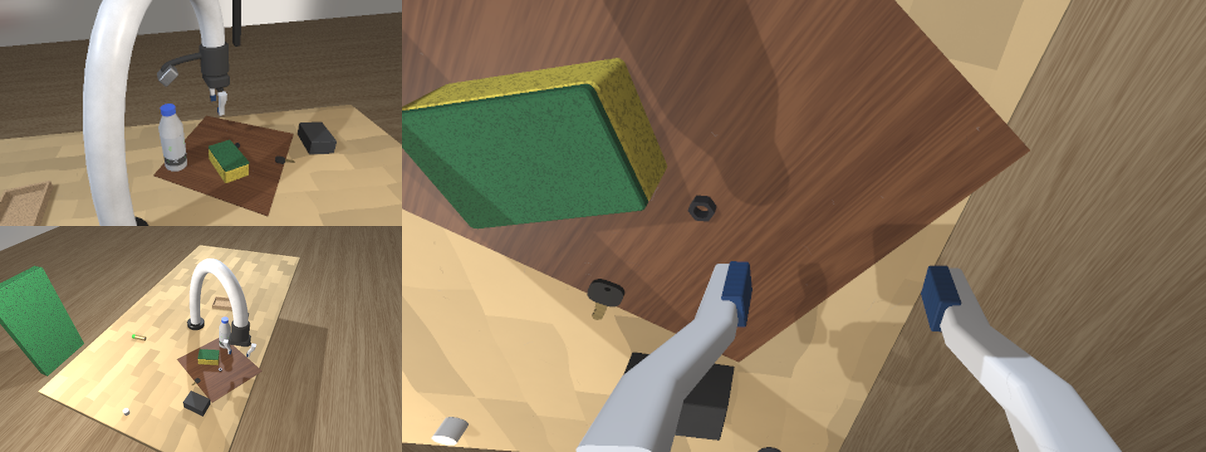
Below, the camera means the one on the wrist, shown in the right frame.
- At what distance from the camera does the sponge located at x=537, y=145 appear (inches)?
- 6.3 inches.
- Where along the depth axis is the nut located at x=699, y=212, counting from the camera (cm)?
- 22.5 centimetres.
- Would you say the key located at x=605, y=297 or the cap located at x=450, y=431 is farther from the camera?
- The cap.
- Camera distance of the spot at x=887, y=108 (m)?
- 0.188 metres.
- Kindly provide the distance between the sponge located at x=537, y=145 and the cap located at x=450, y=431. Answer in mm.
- 400 millimetres.
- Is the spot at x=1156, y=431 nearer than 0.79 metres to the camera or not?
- No.
